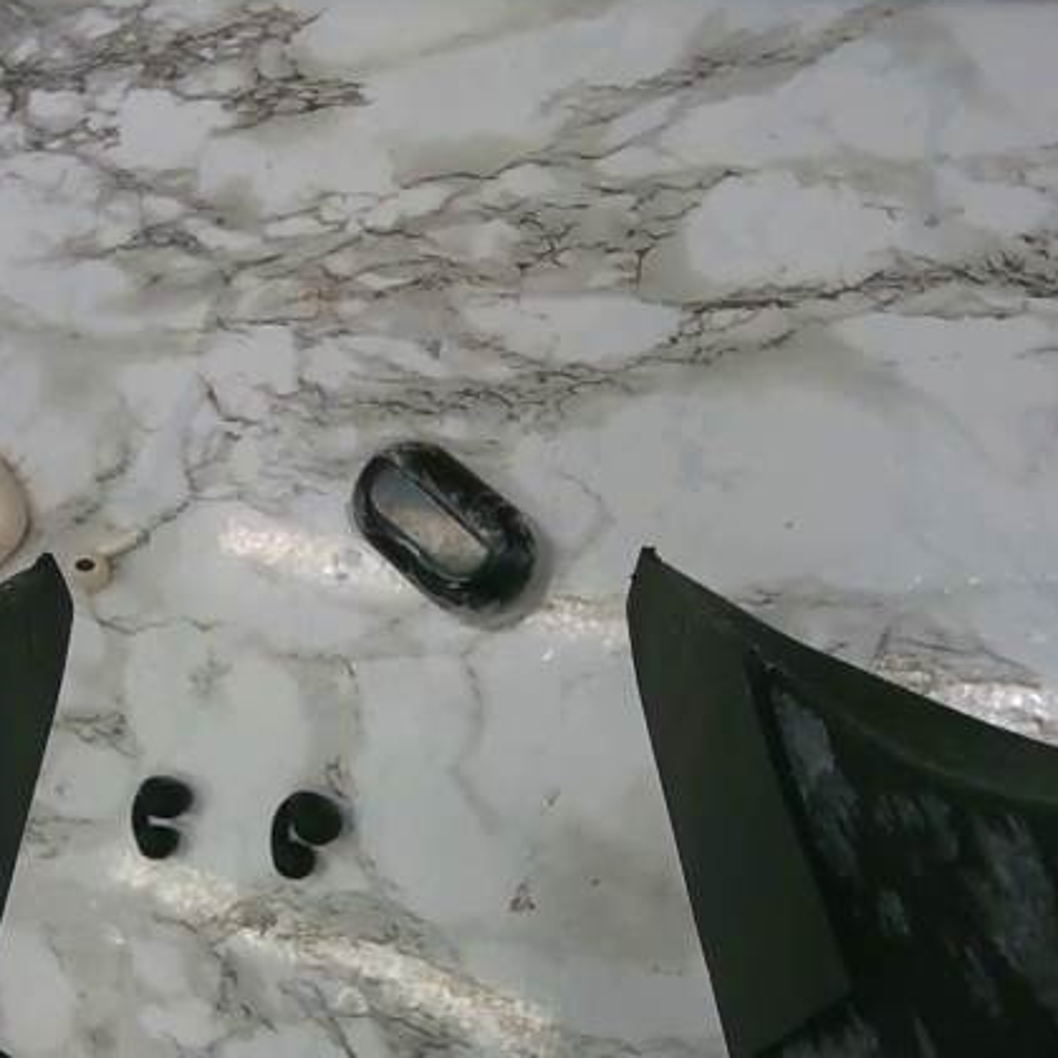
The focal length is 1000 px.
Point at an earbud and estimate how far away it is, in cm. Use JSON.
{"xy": [309, 819], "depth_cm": 31.3}
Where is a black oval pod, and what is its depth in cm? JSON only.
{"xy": [460, 541], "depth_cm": 30.6}
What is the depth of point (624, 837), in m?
0.287
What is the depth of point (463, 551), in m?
0.304
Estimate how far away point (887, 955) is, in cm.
7.3
